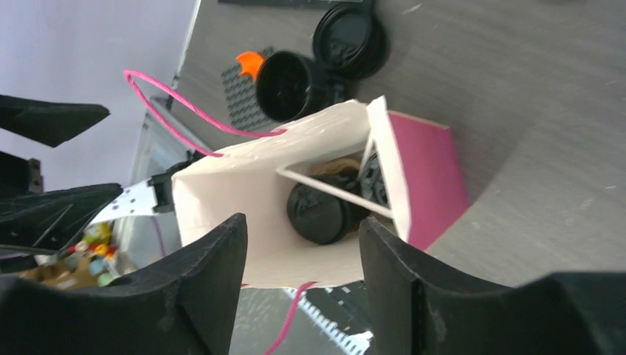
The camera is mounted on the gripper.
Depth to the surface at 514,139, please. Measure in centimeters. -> 37.6 centimeters
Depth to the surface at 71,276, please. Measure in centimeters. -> 278.1 centimeters
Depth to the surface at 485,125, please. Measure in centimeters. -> 39.1 centimeters
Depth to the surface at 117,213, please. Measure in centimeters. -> 52.8 centimeters
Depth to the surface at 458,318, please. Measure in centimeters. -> 5.2 centimeters
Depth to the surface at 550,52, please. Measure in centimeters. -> 34.8 centimeters
